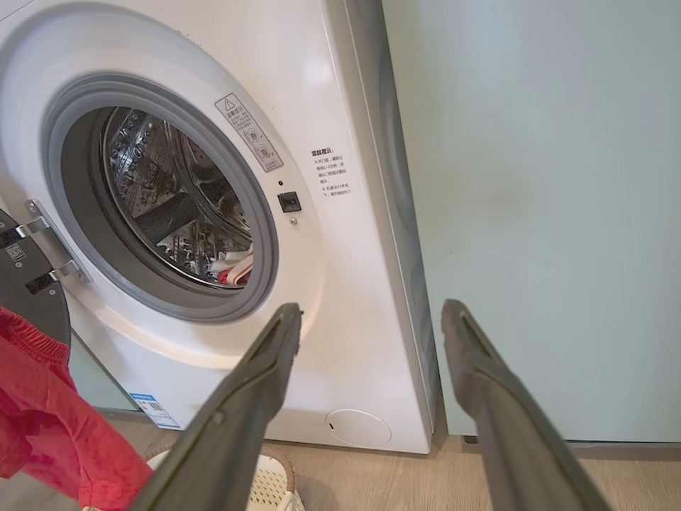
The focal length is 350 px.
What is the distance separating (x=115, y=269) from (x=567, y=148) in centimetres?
61.1

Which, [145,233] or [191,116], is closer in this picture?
[191,116]

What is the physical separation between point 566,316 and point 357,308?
238 millimetres

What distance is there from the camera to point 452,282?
37.4cm

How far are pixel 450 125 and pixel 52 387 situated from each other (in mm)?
409

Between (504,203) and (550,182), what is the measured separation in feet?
0.140

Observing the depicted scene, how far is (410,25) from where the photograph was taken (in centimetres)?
26.1

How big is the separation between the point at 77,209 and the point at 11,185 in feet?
0.312

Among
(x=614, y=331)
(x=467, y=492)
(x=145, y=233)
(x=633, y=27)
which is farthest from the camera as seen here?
(x=145, y=233)

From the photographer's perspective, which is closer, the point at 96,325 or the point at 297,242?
the point at 297,242

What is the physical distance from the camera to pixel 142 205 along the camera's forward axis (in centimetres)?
72.1

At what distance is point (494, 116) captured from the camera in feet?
0.913

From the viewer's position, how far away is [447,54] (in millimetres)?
264

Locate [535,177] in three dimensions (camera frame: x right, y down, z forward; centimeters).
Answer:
(17.5, -6.9, 29.4)

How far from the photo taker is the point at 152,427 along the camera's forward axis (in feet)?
2.690

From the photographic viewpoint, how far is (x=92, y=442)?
0.322 meters

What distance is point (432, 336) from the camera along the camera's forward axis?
1.438 feet

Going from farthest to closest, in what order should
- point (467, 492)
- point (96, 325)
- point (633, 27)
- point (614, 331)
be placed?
point (96, 325), point (467, 492), point (614, 331), point (633, 27)

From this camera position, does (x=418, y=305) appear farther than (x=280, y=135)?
Yes

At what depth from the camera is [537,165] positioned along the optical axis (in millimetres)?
289

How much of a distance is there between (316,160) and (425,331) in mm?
251

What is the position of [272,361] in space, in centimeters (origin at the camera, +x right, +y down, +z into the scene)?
(-1.5, 2.4, 7.9)

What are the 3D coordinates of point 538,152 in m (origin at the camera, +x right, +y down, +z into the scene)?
(0.172, -0.089, 0.283)
